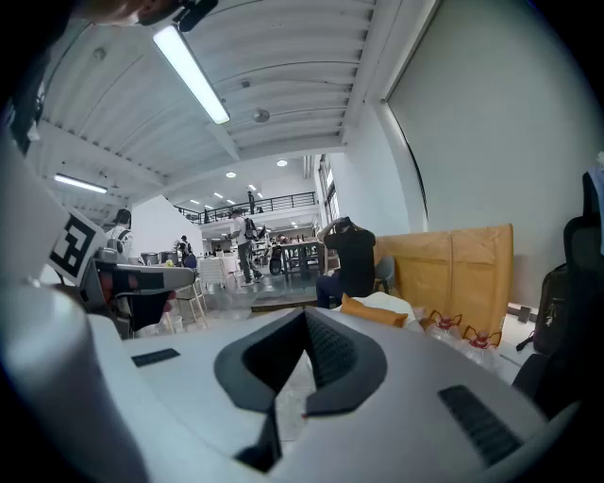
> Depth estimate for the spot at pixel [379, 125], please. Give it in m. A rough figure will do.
1.2 metres
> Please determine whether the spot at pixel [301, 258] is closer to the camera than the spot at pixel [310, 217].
yes
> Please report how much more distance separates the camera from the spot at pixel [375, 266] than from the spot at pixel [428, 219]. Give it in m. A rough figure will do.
0.5 metres
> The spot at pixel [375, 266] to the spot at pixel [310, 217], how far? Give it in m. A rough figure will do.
3.7 metres
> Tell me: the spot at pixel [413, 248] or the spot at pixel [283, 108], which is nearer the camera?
the spot at pixel [413, 248]
